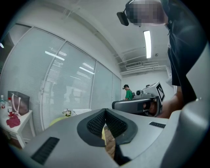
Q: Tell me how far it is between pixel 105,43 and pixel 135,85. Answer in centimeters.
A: 294.1 centimeters
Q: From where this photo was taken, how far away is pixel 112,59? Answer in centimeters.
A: 251.0 centimeters
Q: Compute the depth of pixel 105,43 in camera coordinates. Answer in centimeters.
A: 197.5 centimeters
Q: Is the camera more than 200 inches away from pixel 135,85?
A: No
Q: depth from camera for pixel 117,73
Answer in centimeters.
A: 289.5 centimeters
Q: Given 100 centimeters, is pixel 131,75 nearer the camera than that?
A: No
